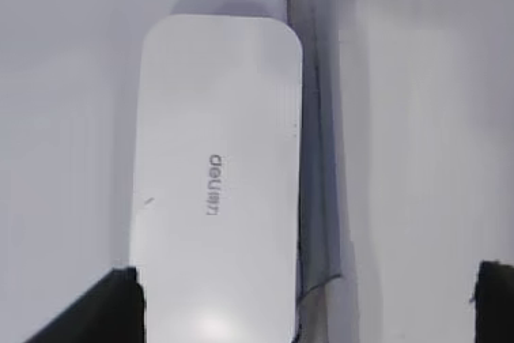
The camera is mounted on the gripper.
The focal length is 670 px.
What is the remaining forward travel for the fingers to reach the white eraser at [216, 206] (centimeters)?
around 12.2 centimeters
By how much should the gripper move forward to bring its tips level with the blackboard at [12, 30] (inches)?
around 7.4 inches
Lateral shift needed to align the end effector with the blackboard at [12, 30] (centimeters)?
12.1 centimeters left
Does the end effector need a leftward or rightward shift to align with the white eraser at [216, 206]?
left
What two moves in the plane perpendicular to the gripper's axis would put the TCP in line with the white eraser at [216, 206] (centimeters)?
3.1 centimeters left; 4.3 centimeters down
